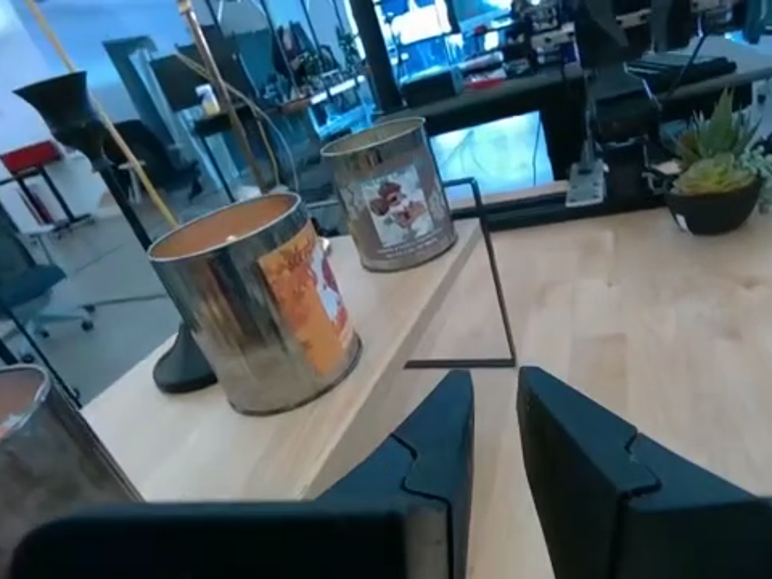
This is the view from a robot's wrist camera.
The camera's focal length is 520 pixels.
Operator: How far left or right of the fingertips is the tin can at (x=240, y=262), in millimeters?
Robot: left by 94
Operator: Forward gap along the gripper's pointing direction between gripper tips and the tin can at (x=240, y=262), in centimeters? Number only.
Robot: 11.1
